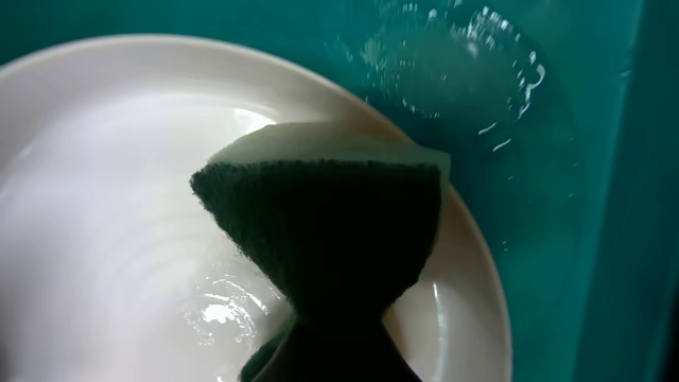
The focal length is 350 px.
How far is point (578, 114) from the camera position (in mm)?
98

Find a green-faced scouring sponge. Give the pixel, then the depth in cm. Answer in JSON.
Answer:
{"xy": [323, 229], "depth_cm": 6.7}

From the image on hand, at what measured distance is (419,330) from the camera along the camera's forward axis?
10.8 cm

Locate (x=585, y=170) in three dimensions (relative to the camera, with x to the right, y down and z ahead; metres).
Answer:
(0.073, -0.006, 0.100)

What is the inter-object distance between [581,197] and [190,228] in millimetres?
123

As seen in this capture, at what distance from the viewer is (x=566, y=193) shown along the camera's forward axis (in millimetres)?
102

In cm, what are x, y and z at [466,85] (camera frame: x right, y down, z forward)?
(3.9, -3.1, 10.3)

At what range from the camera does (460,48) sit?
10.1 cm

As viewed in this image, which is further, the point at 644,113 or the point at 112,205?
the point at 112,205

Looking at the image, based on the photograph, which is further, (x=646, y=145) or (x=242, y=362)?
(x=242, y=362)

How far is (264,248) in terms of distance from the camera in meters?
0.071

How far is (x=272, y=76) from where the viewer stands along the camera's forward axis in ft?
0.290

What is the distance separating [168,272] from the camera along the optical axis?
0.120 metres

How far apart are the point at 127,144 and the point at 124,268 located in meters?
0.045

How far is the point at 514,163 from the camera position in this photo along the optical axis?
103 millimetres

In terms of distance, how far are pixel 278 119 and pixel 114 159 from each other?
5.7 cm

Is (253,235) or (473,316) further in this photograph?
(473,316)

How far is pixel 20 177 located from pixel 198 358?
0.083m
